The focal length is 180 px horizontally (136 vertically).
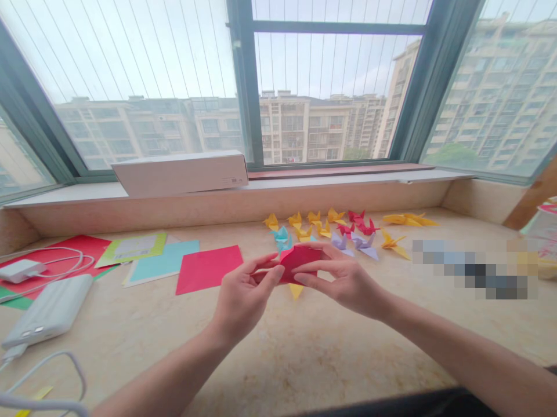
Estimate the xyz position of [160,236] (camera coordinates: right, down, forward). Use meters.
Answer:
(-0.378, 0.121, 0.572)

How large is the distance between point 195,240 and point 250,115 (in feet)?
2.10

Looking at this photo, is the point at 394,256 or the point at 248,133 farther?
the point at 248,133

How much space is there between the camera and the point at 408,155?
3.010 ft

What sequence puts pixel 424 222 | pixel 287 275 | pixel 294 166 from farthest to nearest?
pixel 294 166, pixel 424 222, pixel 287 275

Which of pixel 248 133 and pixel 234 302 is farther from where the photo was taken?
pixel 248 133

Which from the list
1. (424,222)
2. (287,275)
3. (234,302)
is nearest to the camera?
(234,302)

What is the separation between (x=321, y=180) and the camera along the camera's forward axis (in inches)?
26.07

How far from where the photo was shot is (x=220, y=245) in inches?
20.54

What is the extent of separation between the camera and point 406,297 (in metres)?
0.35

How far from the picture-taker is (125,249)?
49.5cm

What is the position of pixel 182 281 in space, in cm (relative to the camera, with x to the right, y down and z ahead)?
(-20.4, 20.7, 38.4)

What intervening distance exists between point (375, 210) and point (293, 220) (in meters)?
0.37

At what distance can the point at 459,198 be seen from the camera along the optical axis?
74.2 cm

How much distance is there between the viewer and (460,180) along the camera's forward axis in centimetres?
71.7

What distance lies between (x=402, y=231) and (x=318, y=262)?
17.69 inches

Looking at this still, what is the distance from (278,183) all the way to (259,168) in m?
0.26

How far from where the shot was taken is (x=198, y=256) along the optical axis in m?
0.46

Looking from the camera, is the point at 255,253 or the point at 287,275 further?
the point at 255,253

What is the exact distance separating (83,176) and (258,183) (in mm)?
739

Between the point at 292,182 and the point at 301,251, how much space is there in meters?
0.42

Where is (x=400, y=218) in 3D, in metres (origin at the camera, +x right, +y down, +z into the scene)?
(0.408, 0.043, 0.642)

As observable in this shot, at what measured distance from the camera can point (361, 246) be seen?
1.597 feet
